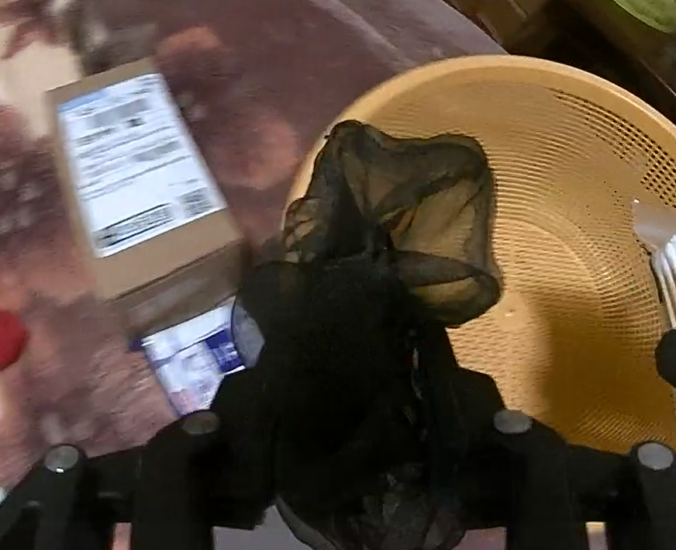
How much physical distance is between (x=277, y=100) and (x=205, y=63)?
8.0cm

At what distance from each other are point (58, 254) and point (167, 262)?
0.428 ft

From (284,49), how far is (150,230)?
0.751ft

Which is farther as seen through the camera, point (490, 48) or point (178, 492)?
point (490, 48)

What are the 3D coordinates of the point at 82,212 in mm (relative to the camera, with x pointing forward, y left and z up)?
(244, 146, 31)

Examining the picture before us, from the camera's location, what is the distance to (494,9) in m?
1.206

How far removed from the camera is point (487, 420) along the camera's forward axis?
8.2cm

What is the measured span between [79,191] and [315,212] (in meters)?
0.196

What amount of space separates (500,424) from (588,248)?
0.295m

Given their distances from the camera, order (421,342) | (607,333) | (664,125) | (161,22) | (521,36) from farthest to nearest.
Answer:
1. (521,36)
2. (161,22)
3. (607,333)
4. (664,125)
5. (421,342)

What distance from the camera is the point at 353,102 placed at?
1.202 feet

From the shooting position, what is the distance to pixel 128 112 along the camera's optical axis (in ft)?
0.915

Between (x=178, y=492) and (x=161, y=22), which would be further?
(x=161, y=22)

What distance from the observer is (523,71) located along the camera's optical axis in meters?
0.273

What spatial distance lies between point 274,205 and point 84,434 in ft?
0.672

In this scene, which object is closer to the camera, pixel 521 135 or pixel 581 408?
pixel 581 408

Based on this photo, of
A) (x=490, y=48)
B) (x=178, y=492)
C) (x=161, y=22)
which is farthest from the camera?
(x=490, y=48)

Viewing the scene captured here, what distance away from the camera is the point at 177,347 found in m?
0.275

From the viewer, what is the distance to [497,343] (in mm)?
306

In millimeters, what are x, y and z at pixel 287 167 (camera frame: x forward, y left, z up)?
(347, 37, 79)

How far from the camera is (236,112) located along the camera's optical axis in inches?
14.34

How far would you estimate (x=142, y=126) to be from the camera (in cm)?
27.6

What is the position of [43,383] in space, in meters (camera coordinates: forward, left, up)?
(0.262, 0.190, -0.075)
